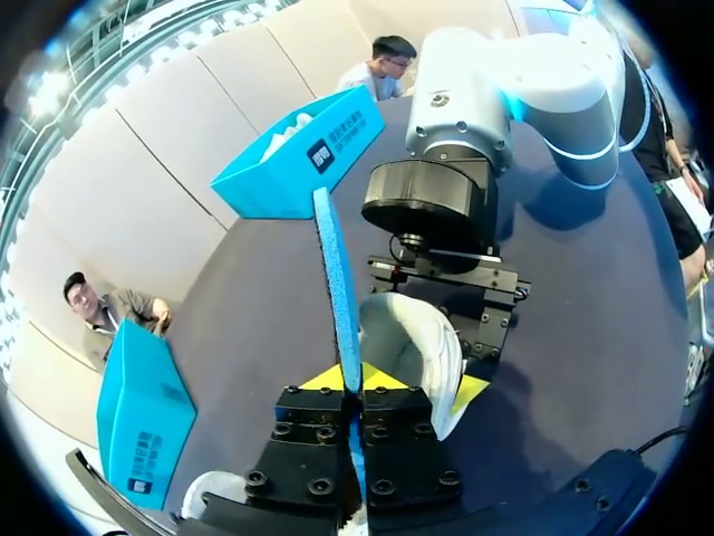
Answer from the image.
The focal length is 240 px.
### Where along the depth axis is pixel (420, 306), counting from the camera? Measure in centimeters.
12.9

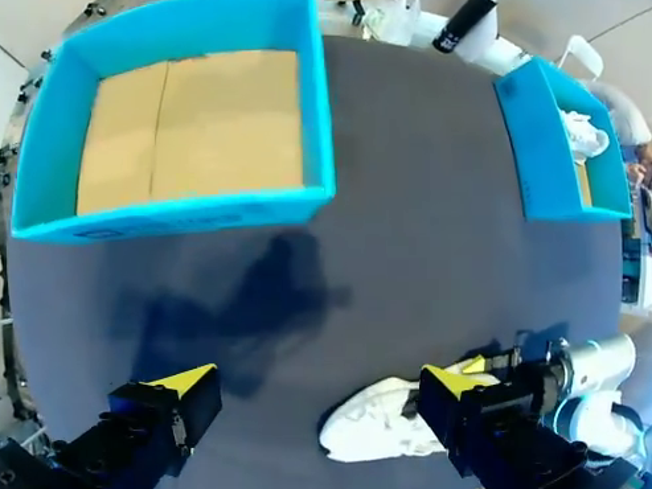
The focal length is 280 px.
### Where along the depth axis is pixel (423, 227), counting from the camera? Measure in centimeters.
39.4

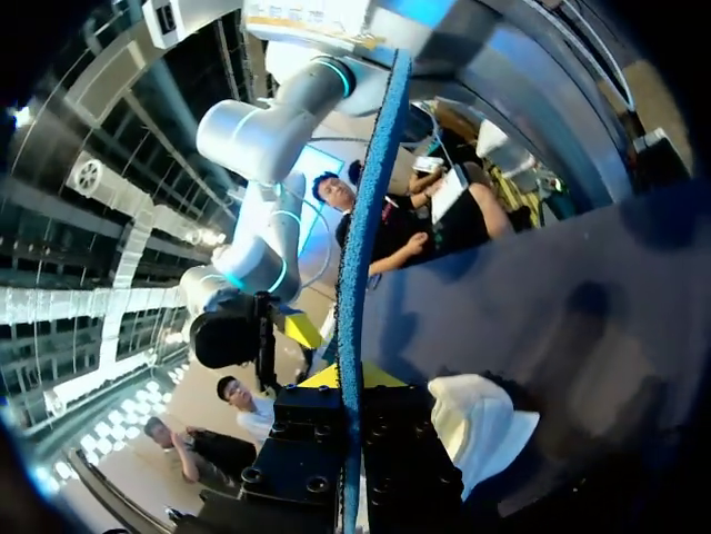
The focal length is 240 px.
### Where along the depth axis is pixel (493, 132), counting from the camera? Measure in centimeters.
109.4

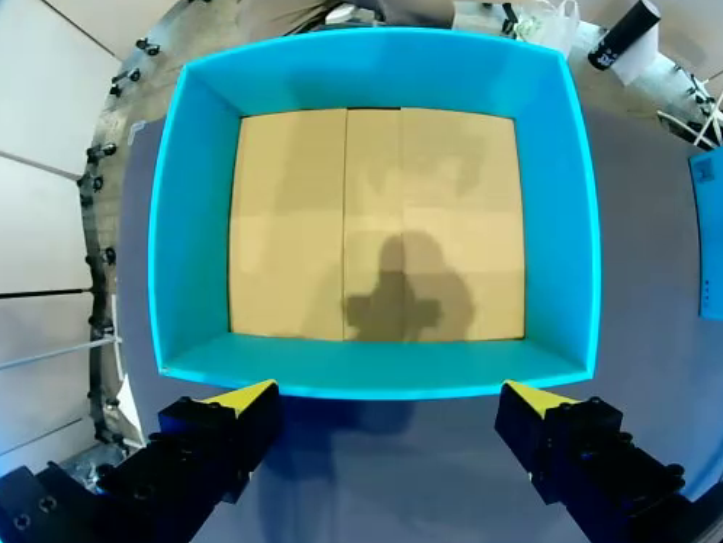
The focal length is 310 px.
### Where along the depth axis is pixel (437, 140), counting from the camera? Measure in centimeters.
33.0

